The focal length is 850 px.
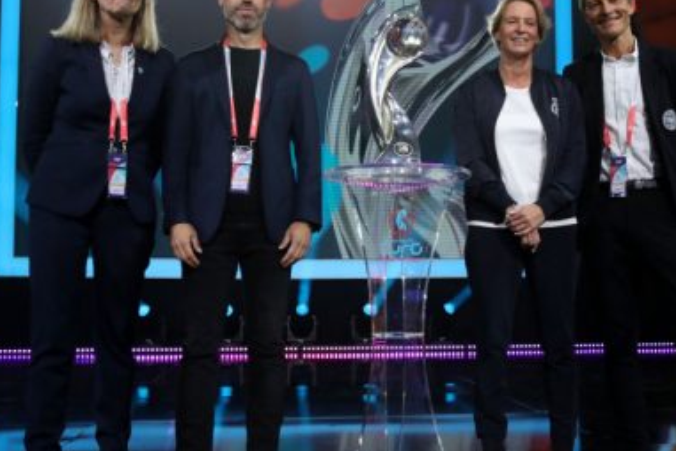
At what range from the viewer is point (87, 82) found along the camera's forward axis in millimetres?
2348

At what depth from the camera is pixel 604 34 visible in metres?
2.55

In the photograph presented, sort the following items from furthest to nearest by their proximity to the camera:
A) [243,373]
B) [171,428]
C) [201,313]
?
[243,373] → [171,428] → [201,313]

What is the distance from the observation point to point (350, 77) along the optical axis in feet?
21.3

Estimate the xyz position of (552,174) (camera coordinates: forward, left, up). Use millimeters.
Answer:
(2493, -636, 150)

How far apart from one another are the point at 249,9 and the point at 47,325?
1004mm

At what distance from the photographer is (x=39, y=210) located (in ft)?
7.56

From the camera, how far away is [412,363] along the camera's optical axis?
2.50m

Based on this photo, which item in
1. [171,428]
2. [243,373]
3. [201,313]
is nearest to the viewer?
[201,313]

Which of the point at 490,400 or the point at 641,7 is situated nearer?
the point at 490,400

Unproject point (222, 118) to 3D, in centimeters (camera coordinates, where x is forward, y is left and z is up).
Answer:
(236, 31, 29)

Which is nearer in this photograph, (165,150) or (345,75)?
(165,150)

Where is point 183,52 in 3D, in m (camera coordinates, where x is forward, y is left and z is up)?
(6.41, 1.14, 1.28)

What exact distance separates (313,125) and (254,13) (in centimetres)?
35

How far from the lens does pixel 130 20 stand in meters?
2.45

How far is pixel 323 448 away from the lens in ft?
10.6

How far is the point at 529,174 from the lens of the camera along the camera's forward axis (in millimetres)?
2538

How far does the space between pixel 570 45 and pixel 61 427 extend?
5251 mm

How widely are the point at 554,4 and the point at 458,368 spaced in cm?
291

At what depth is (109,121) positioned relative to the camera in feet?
7.77

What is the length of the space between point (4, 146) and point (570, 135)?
496cm

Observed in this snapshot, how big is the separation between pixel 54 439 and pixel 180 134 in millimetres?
874

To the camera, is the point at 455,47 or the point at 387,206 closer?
the point at 387,206
